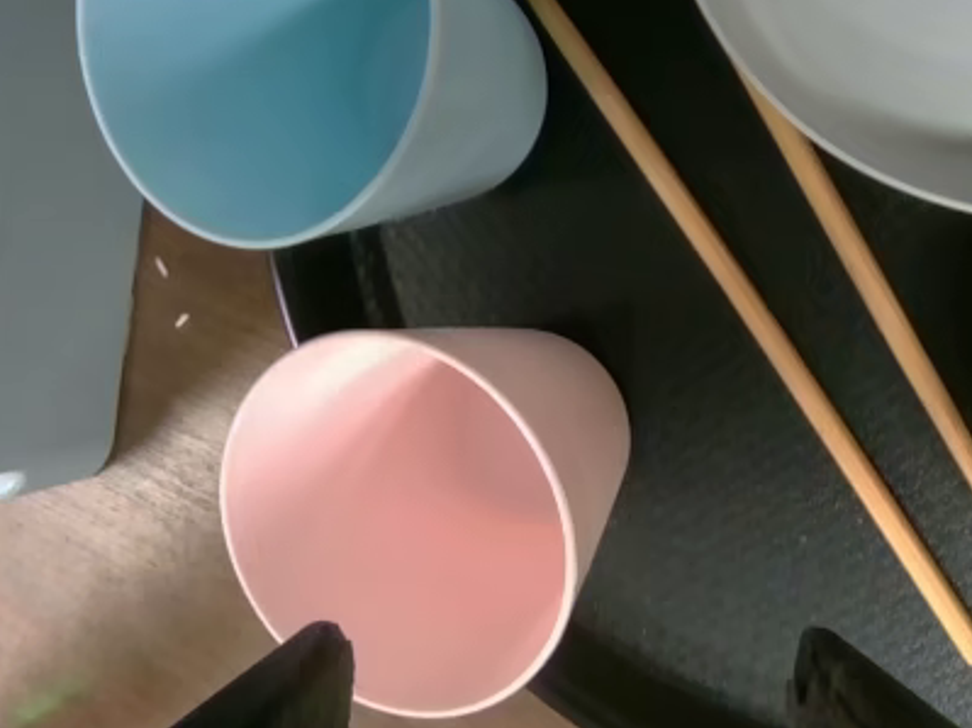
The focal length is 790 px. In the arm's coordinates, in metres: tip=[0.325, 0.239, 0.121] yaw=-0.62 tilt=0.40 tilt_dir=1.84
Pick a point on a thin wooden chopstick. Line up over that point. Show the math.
Thin wooden chopstick: pixel (585, 64)
Where the gripper would land: (714, 428)
Offset right in the picture: about -0.034 m
Offset up in the picture: about 0.092 m
Picture right, in the arm's axes = (cos(yaw), sin(yaw)) = (cos(-0.62), sin(-0.62)) = (0.814, -0.581)
Picture up, in the arm's axes = (-sin(yaw), cos(yaw)) = (0.581, 0.814)
Move = offset right * picture right + offset up * picture up = -0.034 * (0.814, -0.581) + 0.092 * (0.581, 0.814) = (0.026, 0.095) m
Target = tip + move = (0.325, 0.239) + (0.026, 0.095) = (0.351, 0.334) m
Distance to move = sqrt(0.026^2 + 0.095^2) = 0.098 m
Lined up already (within 0.02 m)? 0.098 >= 0.02, so no
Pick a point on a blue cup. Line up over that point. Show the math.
Blue cup: pixel (315, 69)
Where the gripper would land: (714, 428)
Offset right in the picture: about -0.092 m
Offset up in the picture: about 0.089 m
Picture right, in the arm's axes = (cos(yaw), sin(yaw)) = (cos(-0.62), sin(-0.62)) = (0.814, -0.581)
Picture up, in the arm's axes = (-sin(yaw), cos(yaw)) = (0.581, 0.814)
Move = offset right * picture right + offset up * picture up = -0.092 * (0.814, -0.581) + 0.089 * (0.581, 0.814) = (-0.023, 0.126) m
Target = tip + move = (0.325, 0.239) + (-0.023, 0.126) = (0.302, 0.365) m
Distance to move = sqrt((-0.023)^2 + 0.126^2) = 0.128 m
Lined up already (within 0.02 m)? 0.128 >= 0.02, so no
